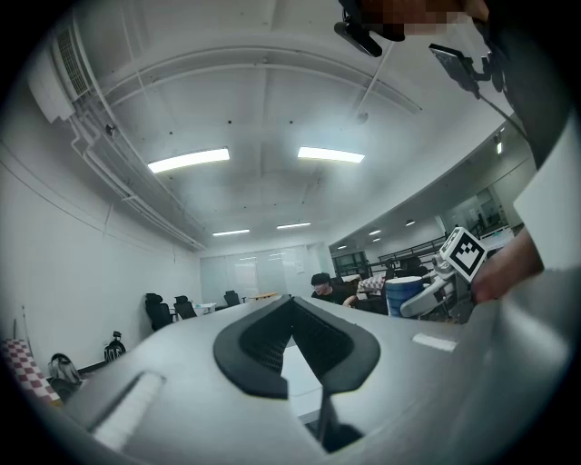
the surface at (189,128) or the surface at (221,180) farther away	The surface at (221,180)
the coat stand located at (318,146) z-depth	Not in this picture
cup (x, y)	(403,295)
which nearer the surface at (238,155) vs the surface at (349,220)	The surface at (238,155)
